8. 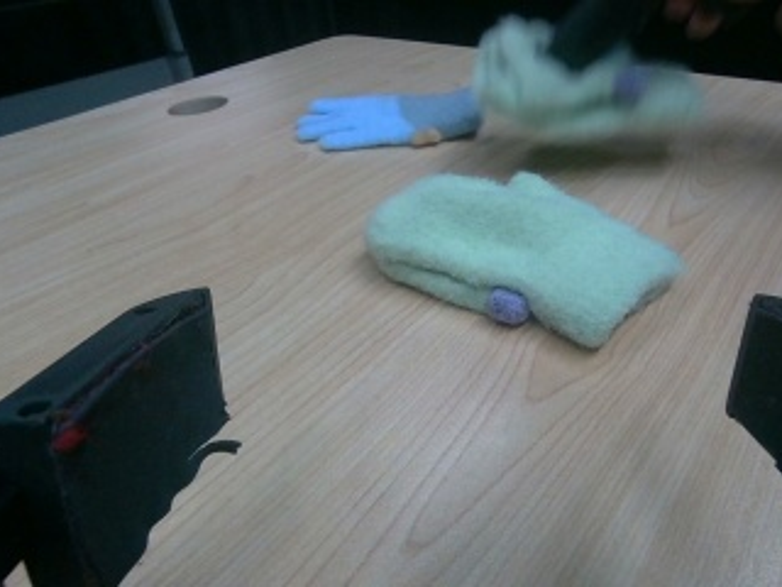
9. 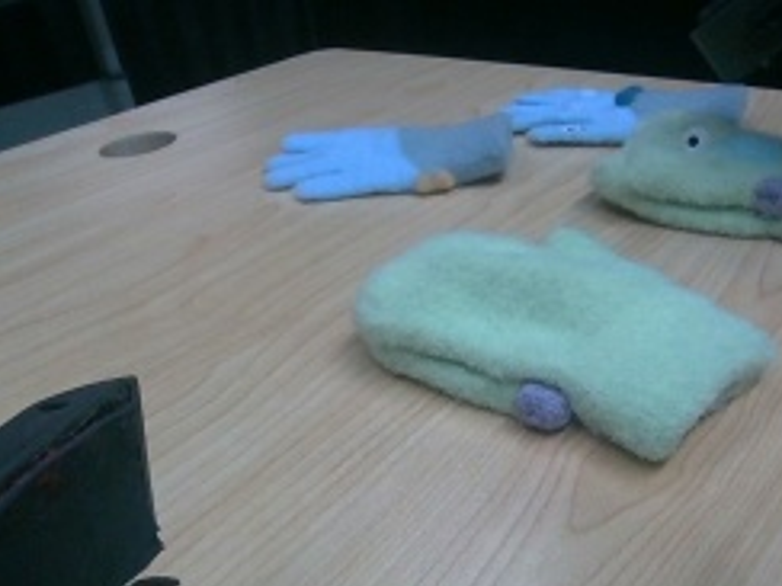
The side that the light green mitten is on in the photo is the right.
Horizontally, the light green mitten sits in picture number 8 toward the right.
